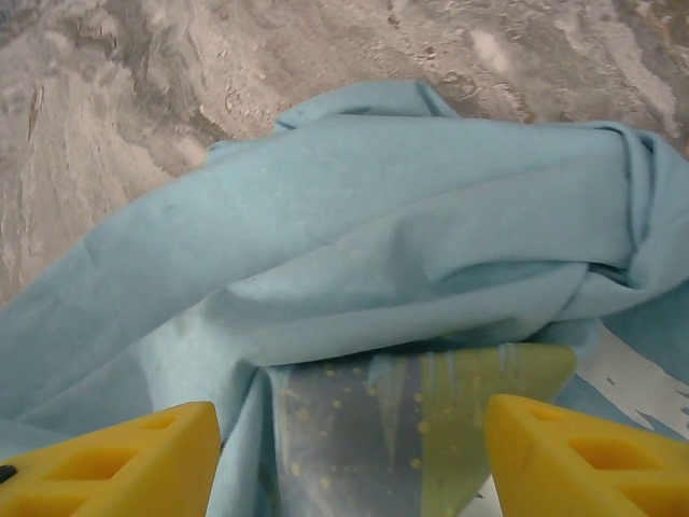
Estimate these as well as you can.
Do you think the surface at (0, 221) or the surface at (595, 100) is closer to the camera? the surface at (595, 100)
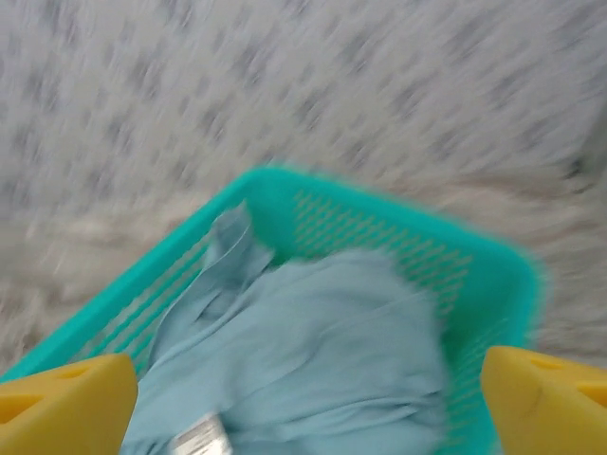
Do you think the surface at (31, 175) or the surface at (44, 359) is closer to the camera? the surface at (44, 359)
